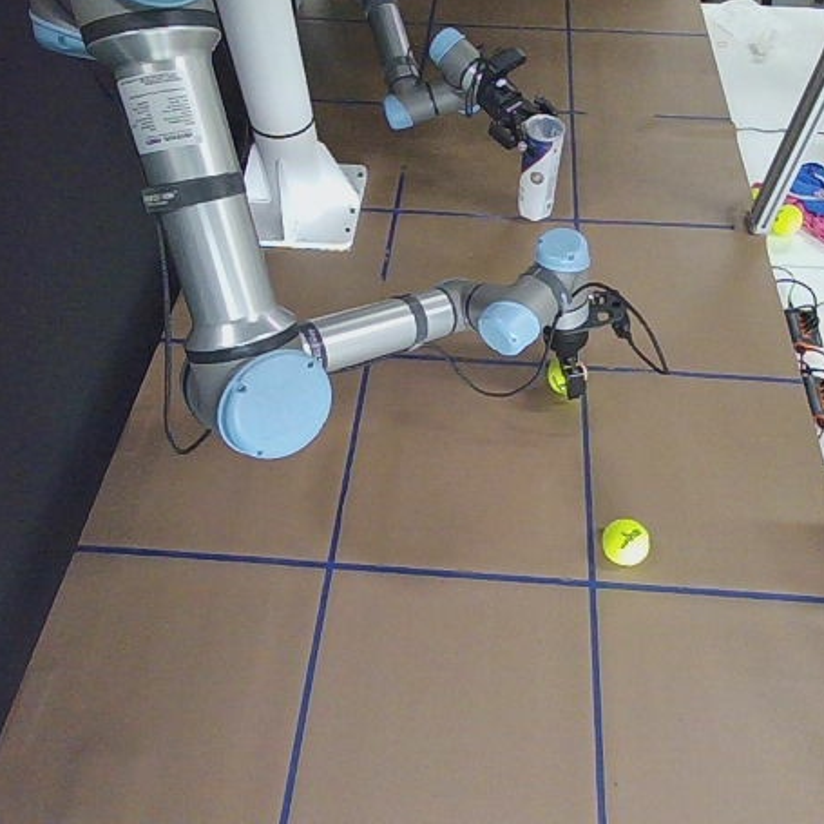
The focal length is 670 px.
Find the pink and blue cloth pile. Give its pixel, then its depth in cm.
(815, 189), 164.6 cm
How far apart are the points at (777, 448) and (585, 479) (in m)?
0.339
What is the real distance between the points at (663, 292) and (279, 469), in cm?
81.6
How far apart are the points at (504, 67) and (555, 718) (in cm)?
110.3
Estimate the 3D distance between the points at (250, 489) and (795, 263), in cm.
128.1
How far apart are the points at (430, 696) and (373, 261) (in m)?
0.840
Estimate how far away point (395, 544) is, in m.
1.038
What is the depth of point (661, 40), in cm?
189.1
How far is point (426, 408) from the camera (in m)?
1.183
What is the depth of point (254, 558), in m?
1.029
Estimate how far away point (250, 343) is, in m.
0.648
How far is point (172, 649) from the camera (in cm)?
95.3
